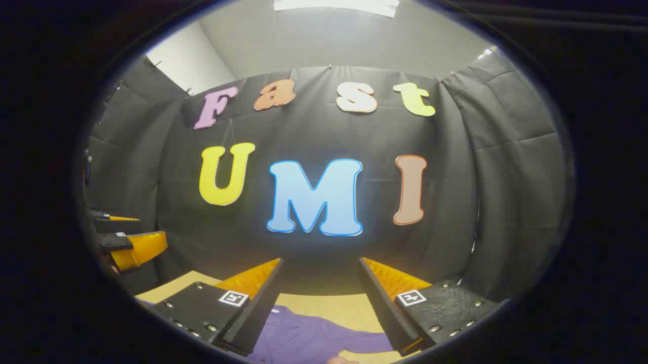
Prompt: The surface at 371,86 — depth?
Response: ~691 millimeters

Prompt: what is distance of the surface at 217,160 to the camera
Response: ~604 millimeters

Prompt: What's the depth of the surface at 331,195 in this frame?
Response: ~581 millimeters

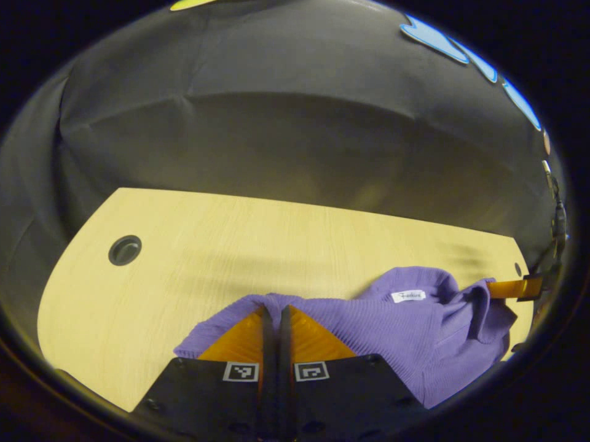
Prompt: The surface at 325,364 — depth?
Response: ~60 millimeters

Prompt: what is distance of the surface at 353,293 to the camera
Response: ~217 millimeters

Prompt: What's the depth of the surface at 132,133 in this frame?
Response: ~214 millimeters

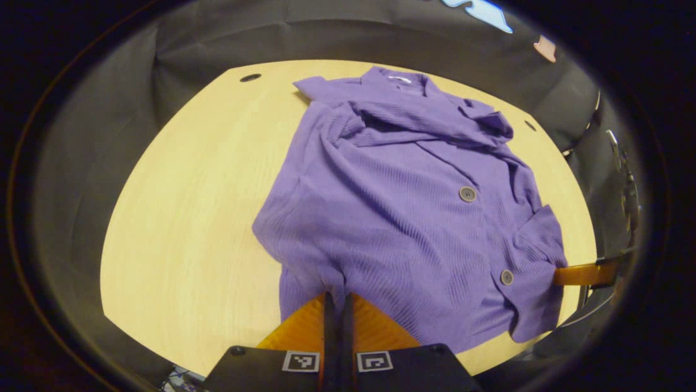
Prompt: The surface at 471,165 — depth?
Response: ~263 millimeters

Prompt: what is distance of the surface at 471,150 to the camera
Response: ~282 millimeters

Prompt: What's the depth of the surface at 217,263 in this frame?
Response: ~165 millimeters

